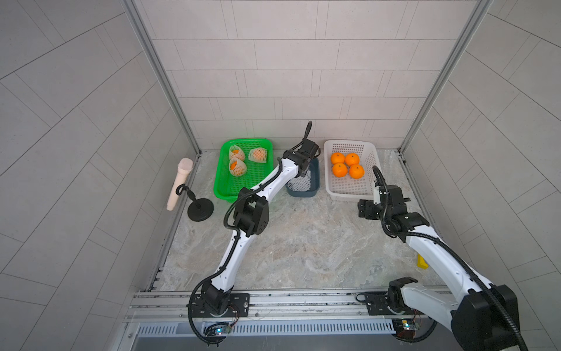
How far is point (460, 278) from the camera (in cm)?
43.5
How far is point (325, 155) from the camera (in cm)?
107.2
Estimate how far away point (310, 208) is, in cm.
99.4
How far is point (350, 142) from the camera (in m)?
1.140
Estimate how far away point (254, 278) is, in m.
0.802
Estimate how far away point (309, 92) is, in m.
1.001
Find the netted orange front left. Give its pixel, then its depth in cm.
(339, 170), 107.8 cm
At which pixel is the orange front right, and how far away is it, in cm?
(335, 157), 113.2 cm
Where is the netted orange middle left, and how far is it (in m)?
(237, 167), 1.045 m
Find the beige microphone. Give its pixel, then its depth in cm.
(184, 165), 76.3 cm
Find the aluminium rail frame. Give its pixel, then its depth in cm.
(304, 320), 72.0 cm
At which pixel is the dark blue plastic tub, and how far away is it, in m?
(314, 188), 1.041 m
